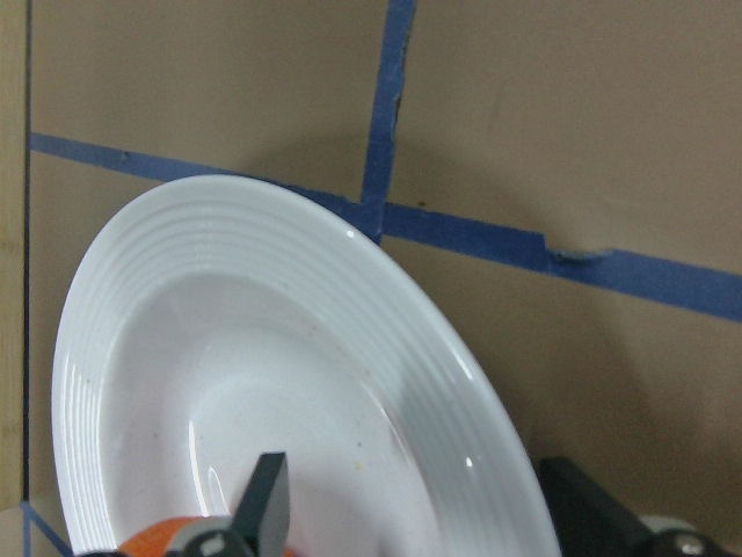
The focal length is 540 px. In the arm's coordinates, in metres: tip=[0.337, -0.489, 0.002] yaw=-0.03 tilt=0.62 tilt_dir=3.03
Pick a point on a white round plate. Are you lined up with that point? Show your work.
White round plate: at (235, 327)
Where the gripper would land if lowered vertically: (414, 476)
Gap right in the picture ≈ -0.063 m
Gap up in the picture ≈ 0.041 m
Picture right, in the arm's axes = (cos(yaw), sin(yaw)) = (cos(-0.03), sin(-0.03)) = (1.000, -0.030)
Picture up, in the arm's axes = (-sin(yaw), cos(yaw)) = (0.030, 1.000)
Move = gap right × picture right + gap up × picture up = -0.063 × (1.000, -0.030) + 0.041 × (0.030, 1.000) = (-0.062, 0.043) m
Goal = tip + move = (0.337, -0.489) + (-0.062, 0.043) = (0.275, -0.446) m
Length of the move = √((-0.062)² + 0.043²) = 0.075 m
Lined up (within 0.02 m)? 0.075 ≥ 0.02, so no
